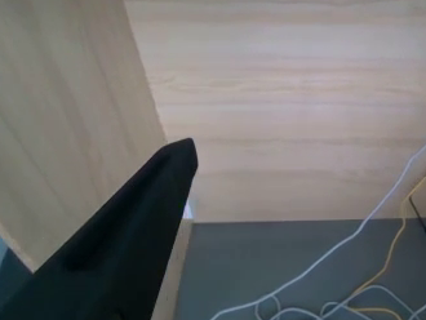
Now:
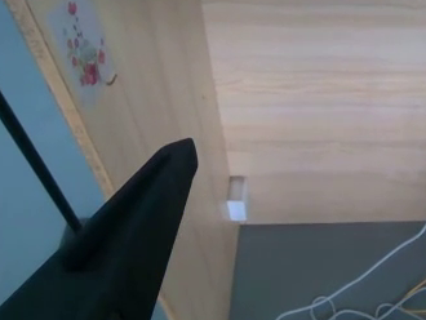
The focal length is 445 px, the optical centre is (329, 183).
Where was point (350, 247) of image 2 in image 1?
[301, 245]
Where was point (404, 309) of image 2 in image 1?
[349, 307]
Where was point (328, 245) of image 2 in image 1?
[279, 243]
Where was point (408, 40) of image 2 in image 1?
[336, 37]
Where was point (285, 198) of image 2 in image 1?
[234, 195]
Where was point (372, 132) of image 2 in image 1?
[313, 129]
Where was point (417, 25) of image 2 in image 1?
[343, 21]
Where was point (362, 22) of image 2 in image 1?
[286, 19]
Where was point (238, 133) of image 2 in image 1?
[177, 130]
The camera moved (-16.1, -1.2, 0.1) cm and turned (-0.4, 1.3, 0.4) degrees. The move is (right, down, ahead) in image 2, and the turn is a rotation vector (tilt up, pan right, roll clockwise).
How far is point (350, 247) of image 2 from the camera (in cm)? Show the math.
Same point in image 1: (301, 245)
Lens distortion: small
Without the rotation = (301, 245) rotated by (0.4, -1.3, -0.4) degrees = (291, 242)
Shift in x = 291 − 350 = -59 px
Pixels from centre = 291 − 329 = -38 px
Depth = (focal length × move right − pixels from centre × move ahead) / shift = (445 × (-16.1) − (-38) × 0.1) / (-59) = (-7164.5 − (-3.8)) / (-59) = -7160.7 / (-59) = 121.4 cm
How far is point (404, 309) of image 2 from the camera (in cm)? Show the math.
Same point in image 1: (349, 307)
Lens distortion: small
Without the rotation = (349, 307) rotated by (0.4, -1.3, -0.4) degrees = (340, 303)
Shift in x = 340 − 404 = -64 px
Pixels from centre = 340 − 329 = 11 px
Depth = (focal length × move right − pixels from centre × move ahead) / shift = (445 × (-16.1) − 11 × 0.1) / (-64) = (-7164.5 − 1.1) / (-64) = -7165.6 / (-64) = 112.0 cm
